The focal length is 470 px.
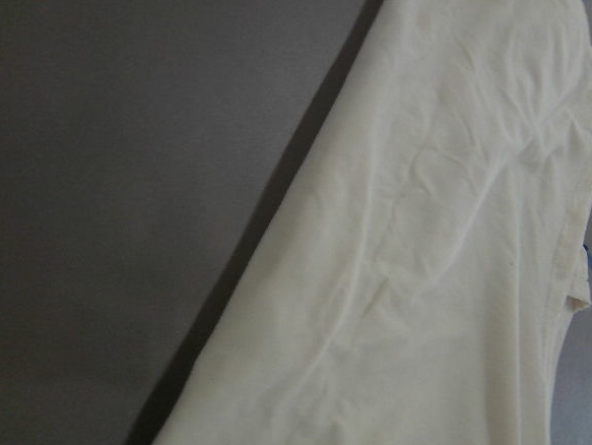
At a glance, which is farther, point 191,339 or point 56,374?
point 191,339

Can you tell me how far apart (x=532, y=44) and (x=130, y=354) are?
14.00 inches

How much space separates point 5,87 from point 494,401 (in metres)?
0.33

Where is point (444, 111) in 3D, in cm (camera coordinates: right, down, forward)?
(9.1, -6.8, 29.0)

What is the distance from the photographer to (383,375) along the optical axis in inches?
9.76

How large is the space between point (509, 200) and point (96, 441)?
11.31 inches

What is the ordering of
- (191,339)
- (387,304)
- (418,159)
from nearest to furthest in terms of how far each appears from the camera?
1. (191,339)
2. (387,304)
3. (418,159)

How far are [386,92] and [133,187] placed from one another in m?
0.15

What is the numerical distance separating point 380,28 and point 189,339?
0.19 m

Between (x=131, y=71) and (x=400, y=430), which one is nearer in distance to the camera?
(x=131, y=71)

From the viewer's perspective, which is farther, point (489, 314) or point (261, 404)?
point (489, 314)

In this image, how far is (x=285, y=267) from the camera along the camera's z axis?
0.700 ft

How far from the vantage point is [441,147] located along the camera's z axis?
0.29m

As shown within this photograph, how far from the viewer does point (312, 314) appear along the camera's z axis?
215mm

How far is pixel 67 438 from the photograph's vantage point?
0.16 metres

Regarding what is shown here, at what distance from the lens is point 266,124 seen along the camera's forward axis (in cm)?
21.7

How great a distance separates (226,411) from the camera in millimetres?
192

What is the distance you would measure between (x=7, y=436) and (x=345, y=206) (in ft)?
0.54

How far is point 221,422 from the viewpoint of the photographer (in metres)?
0.19

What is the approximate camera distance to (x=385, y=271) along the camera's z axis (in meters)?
0.25

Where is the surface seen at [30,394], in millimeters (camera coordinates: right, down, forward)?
(-89, 58, 157)

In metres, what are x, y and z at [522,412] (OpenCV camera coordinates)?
(0.165, 0.138, 0.341)

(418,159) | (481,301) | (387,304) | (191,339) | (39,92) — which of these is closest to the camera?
(39,92)
